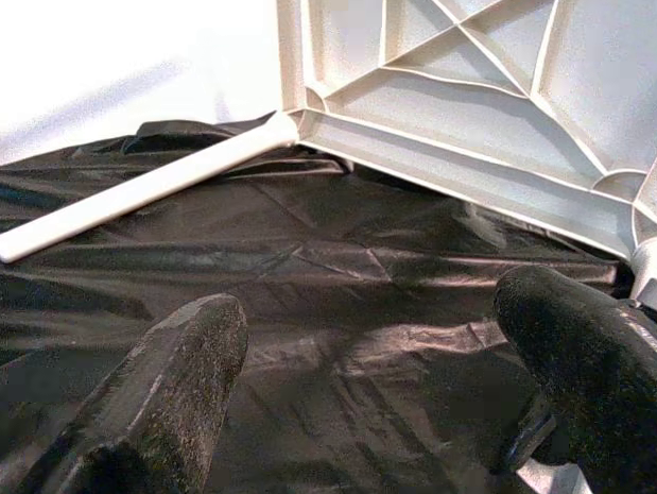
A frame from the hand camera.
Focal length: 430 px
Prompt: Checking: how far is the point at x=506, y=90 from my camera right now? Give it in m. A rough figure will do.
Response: Roughly 0.40 meters

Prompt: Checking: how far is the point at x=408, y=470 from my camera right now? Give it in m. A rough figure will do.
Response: Roughly 0.25 meters

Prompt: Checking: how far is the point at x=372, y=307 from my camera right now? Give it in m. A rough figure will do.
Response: Roughly 0.34 meters

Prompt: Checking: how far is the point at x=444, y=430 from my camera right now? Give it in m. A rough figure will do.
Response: Roughly 0.26 meters

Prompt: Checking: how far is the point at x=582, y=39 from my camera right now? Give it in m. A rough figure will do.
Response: Roughly 0.34 meters

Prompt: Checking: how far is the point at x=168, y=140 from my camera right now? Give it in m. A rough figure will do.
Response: Roughly 0.53 meters

